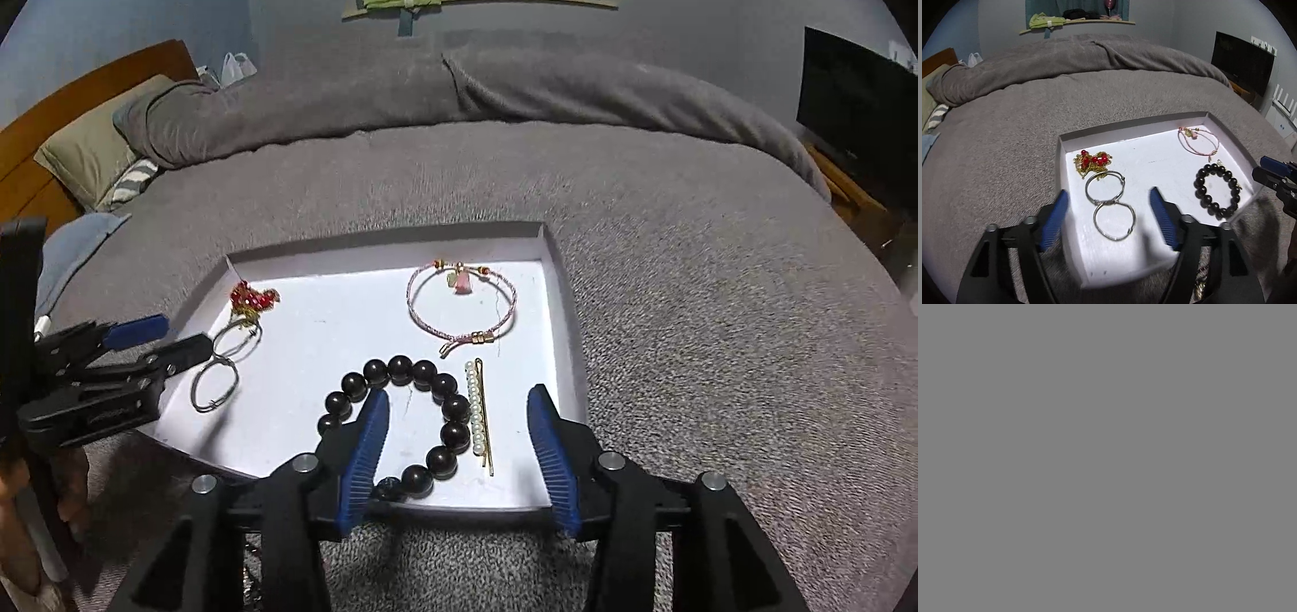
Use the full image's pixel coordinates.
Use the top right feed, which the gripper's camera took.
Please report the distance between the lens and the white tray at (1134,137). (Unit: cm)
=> Around 23.2 cm.
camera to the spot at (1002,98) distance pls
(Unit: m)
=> 0.378 m, roughly.
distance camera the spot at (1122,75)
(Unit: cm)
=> 45.7 cm, roughly.
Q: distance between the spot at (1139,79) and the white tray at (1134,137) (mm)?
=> About 309 mm.
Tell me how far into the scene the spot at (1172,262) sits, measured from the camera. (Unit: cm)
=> The camera is 11.0 cm from the spot at (1172,262).
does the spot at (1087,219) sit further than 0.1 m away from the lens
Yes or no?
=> yes
